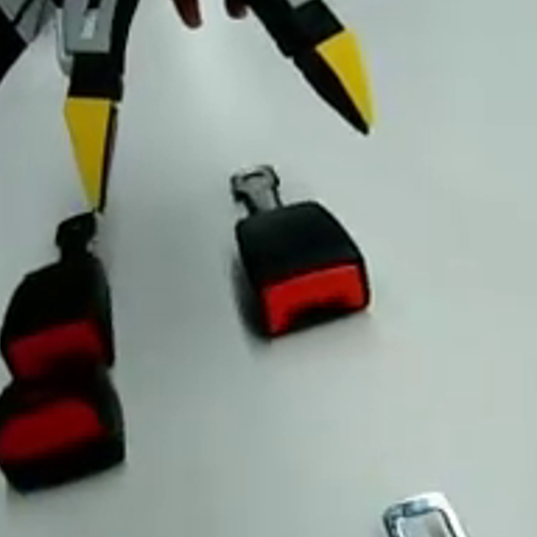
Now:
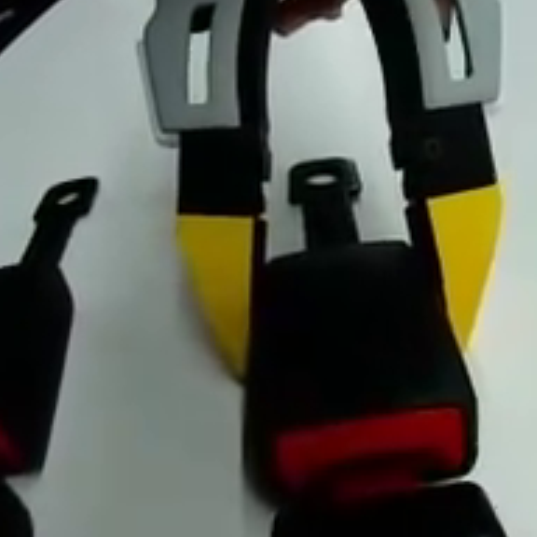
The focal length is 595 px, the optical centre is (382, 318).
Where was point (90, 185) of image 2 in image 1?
[90, 217]
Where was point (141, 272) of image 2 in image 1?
[147, 258]
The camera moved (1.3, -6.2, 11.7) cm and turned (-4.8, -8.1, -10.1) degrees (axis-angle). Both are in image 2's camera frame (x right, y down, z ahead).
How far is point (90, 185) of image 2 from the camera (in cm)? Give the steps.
Same point in image 1: (90, 217)
Lens distortion: too large to triangulate
Depth by eye ≈ 24.6 cm
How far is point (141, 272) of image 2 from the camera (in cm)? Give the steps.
Same point in image 1: (147, 258)
Lens distortion: too large to triangulate
Depth by eye ≈ 20.7 cm
